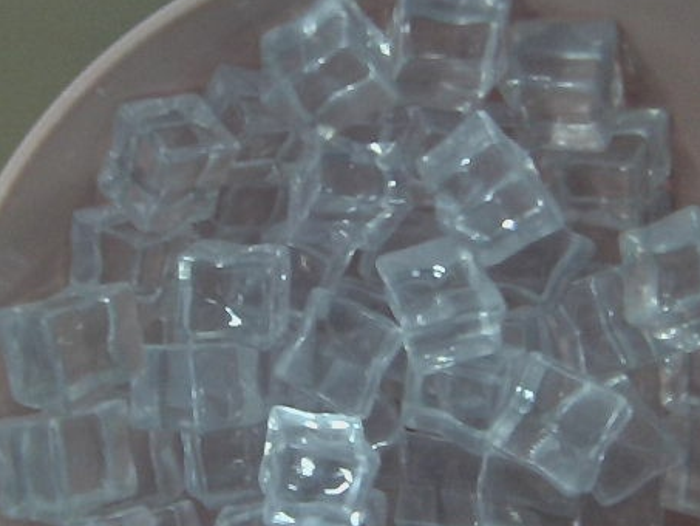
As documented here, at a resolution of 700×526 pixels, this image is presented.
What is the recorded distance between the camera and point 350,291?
17.2cm

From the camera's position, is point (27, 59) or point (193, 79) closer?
point (193, 79)

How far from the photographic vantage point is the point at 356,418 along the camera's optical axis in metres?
0.17

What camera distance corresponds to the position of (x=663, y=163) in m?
0.18

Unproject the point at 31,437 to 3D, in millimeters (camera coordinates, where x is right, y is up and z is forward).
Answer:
(-68, -37, 149)

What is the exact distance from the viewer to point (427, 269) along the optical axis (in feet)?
0.54

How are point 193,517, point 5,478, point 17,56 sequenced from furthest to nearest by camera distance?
1. point 17,56
2. point 193,517
3. point 5,478

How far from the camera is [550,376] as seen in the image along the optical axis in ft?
0.56

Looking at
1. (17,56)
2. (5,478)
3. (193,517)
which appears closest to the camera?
(5,478)

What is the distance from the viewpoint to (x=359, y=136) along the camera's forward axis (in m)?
0.17

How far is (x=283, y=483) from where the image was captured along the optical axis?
0.17m

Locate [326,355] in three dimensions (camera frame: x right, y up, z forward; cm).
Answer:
(-0.6, -2.2, 17.0)

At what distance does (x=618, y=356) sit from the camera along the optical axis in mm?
175

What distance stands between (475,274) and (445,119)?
0.04 meters

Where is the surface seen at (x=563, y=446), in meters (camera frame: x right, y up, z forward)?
(0.049, -0.043, 0.171)

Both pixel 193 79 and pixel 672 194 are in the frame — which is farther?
pixel 672 194

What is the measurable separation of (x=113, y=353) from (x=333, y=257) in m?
0.06

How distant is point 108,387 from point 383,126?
0.09m

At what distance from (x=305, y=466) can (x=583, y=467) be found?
2.54 inches

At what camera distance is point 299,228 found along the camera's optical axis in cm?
16.9

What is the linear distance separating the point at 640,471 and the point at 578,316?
39 millimetres
